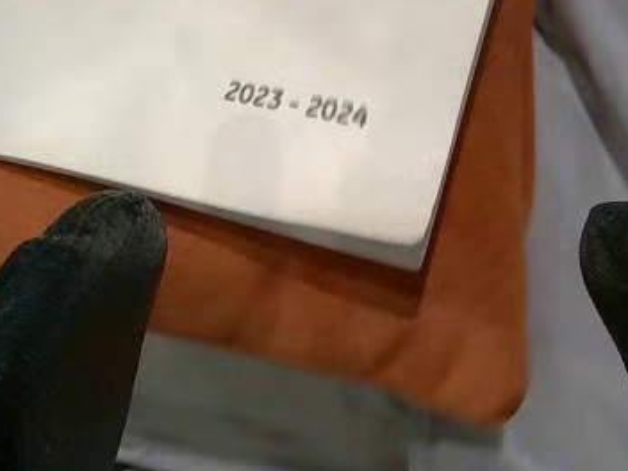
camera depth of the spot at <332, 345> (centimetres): 21.1
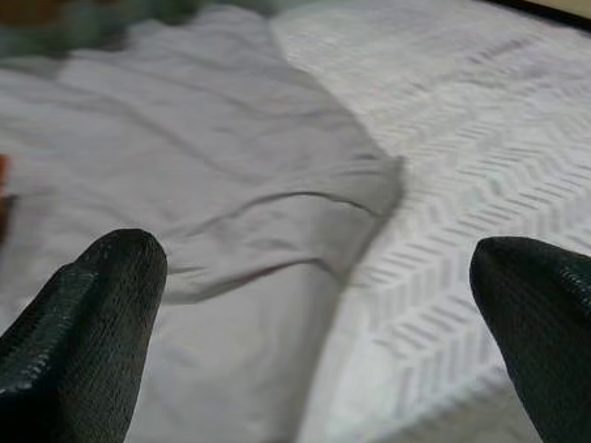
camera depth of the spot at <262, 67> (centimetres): 86.9
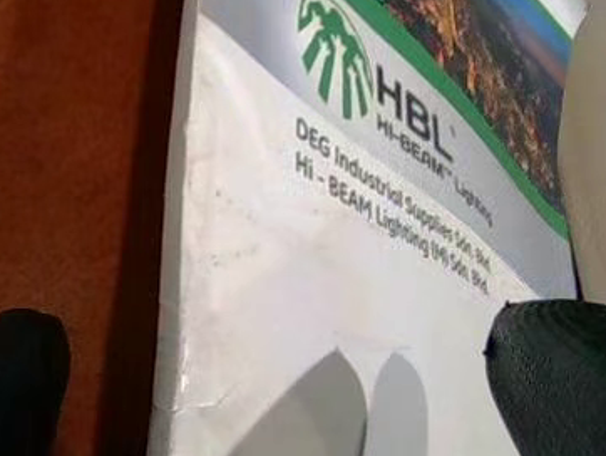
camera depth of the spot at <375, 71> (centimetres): 16.1
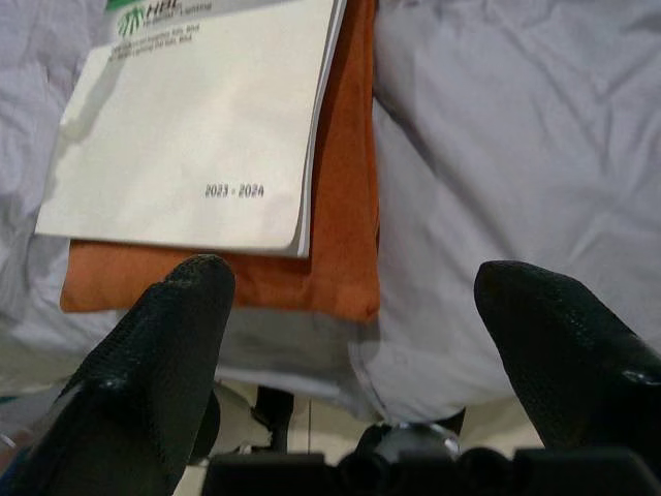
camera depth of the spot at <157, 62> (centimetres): 27.4
